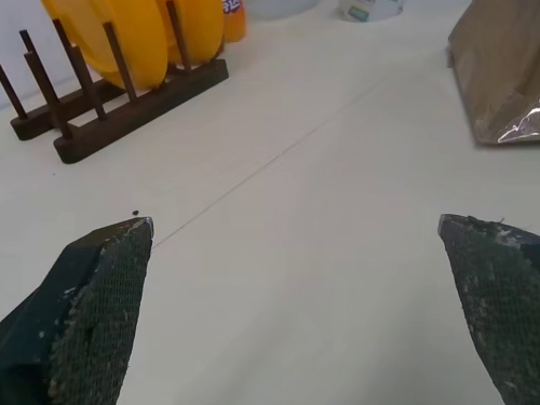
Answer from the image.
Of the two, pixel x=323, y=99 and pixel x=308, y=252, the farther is pixel x=323, y=99.
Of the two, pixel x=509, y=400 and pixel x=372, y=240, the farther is pixel x=372, y=240.
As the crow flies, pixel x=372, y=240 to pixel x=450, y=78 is 0.232 meters.
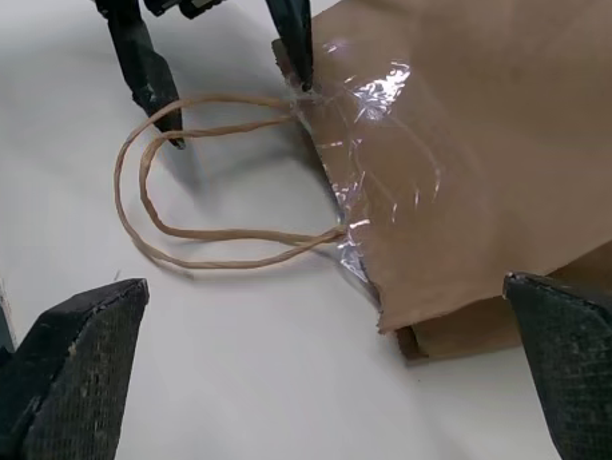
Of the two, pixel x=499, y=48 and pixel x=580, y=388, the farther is pixel x=499, y=48.
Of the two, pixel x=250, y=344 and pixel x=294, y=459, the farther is pixel x=250, y=344.
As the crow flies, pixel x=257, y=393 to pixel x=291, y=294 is 0.044 meters.
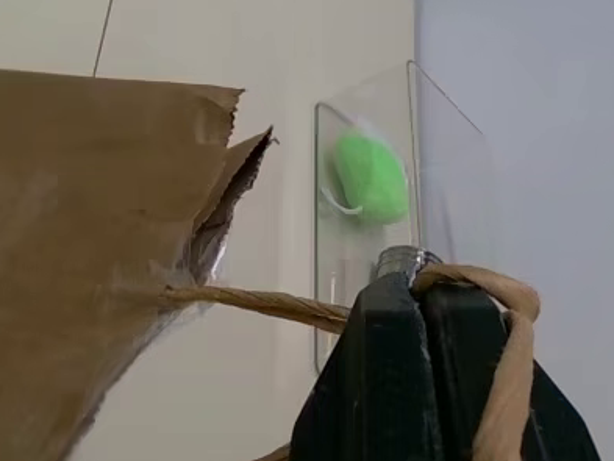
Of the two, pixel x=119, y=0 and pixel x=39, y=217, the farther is pixel x=119, y=0.
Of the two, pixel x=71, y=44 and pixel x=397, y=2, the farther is pixel x=397, y=2.
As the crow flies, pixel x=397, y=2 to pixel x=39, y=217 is 0.684 meters.
